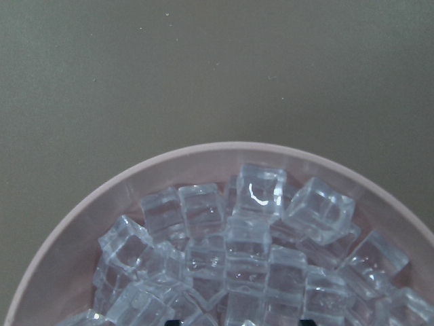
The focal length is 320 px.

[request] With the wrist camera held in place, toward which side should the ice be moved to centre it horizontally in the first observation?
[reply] Left.
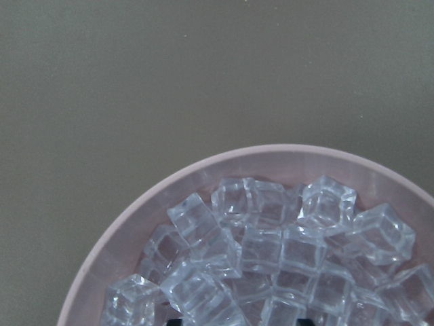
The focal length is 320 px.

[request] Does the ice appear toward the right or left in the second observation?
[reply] Right.
